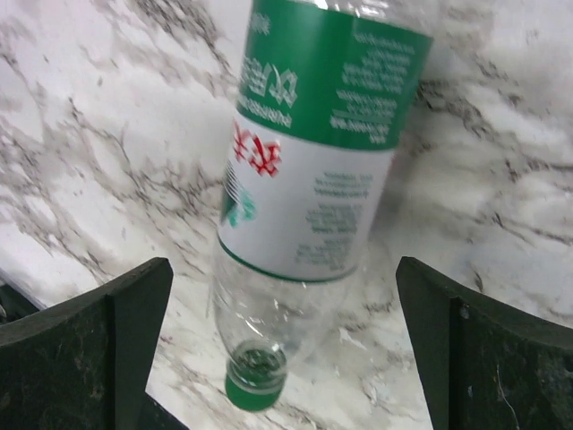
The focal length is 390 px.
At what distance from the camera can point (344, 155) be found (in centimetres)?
12.3

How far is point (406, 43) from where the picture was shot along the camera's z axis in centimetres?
11.3

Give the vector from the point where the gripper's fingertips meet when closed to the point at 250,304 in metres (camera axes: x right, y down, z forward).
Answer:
(-0.013, 0.016, 0.006)

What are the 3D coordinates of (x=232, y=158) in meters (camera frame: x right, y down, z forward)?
(-0.019, -0.020, 0.141)

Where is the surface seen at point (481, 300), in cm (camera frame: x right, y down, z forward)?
(4.9, 2.2, 9.6)

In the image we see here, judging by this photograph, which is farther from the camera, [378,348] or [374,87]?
[378,348]

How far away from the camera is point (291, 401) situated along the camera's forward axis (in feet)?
0.82

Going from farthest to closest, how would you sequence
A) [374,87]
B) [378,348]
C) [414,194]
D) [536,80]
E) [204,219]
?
[204,219], [378,348], [414,194], [536,80], [374,87]

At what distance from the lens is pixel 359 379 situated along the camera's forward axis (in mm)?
217

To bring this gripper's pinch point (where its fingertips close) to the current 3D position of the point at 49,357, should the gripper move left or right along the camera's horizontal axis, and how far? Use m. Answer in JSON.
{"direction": "left", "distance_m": 0.046}

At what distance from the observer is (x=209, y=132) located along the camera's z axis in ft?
0.72

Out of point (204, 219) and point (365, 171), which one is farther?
point (204, 219)

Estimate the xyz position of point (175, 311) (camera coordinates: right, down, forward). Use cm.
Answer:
(-8.1, 7.0, 28.3)

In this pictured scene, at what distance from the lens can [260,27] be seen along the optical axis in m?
0.12

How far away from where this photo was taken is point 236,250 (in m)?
0.15

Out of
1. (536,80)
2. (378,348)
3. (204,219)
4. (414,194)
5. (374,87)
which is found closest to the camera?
(374,87)

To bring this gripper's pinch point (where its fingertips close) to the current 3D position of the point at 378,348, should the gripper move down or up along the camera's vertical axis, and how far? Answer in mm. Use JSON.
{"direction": "down", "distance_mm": 51}

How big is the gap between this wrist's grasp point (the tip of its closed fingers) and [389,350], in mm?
92

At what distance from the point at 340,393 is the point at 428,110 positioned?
0.544ft

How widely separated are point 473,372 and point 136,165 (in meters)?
0.23

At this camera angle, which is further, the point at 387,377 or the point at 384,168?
the point at 387,377

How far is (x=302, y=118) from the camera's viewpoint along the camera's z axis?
117mm

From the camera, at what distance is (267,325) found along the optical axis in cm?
15.9

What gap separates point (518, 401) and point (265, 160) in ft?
0.30

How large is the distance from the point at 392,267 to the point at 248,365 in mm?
81

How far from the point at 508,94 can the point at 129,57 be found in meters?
0.20

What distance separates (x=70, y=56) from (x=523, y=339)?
294mm
